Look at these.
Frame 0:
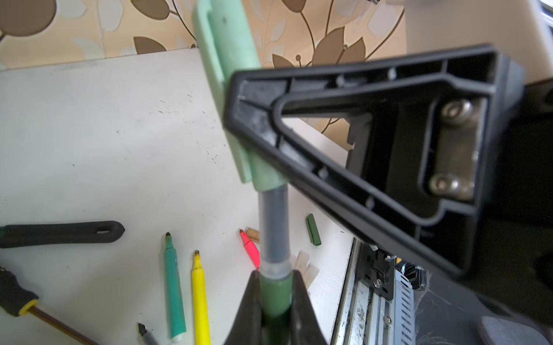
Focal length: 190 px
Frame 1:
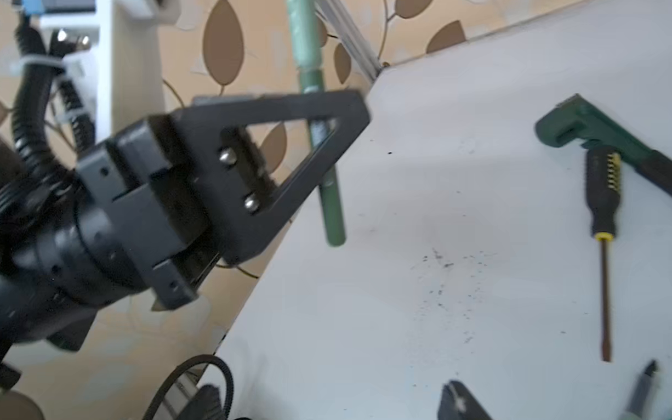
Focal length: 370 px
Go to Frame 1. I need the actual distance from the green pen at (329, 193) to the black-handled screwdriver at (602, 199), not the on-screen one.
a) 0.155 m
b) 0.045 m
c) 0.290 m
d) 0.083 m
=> c
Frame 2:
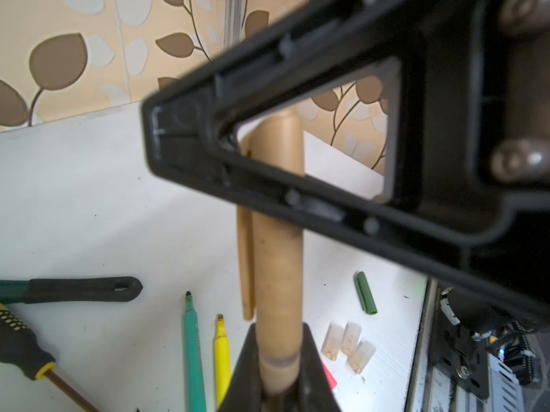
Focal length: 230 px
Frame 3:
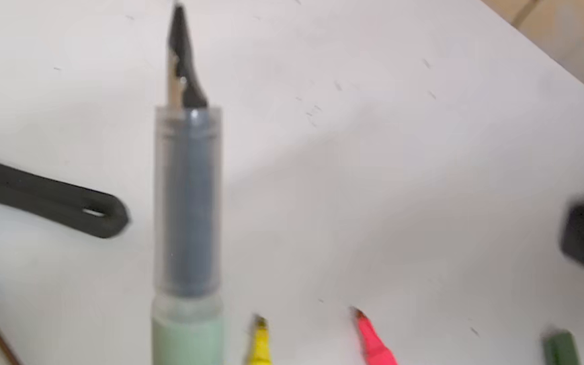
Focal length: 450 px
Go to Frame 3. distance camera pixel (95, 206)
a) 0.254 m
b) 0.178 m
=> a
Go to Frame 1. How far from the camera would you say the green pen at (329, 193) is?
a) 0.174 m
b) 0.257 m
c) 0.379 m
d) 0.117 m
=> a
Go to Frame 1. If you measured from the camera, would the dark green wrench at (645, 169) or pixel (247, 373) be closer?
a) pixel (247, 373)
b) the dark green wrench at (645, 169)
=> b
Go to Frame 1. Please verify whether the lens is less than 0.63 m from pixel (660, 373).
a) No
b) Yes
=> b
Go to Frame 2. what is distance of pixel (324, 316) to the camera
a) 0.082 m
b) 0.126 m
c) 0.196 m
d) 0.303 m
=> d
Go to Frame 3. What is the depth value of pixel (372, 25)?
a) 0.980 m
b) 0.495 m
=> b
